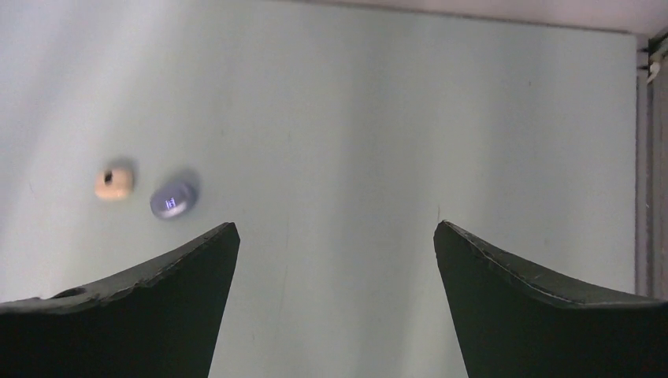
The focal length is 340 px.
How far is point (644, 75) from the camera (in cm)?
48.5
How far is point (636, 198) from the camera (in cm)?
44.0
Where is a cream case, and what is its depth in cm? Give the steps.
Pixel: (115, 181)
Opposite edges: (95, 184), (132, 184)
Size in the image = 132 - 95 = 37 px
Real size ≈ 5.1 cm
Distance = focal length × real size / size in the image = 340 × 5.1 / 37 = 46.9 cm
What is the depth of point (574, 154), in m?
0.46
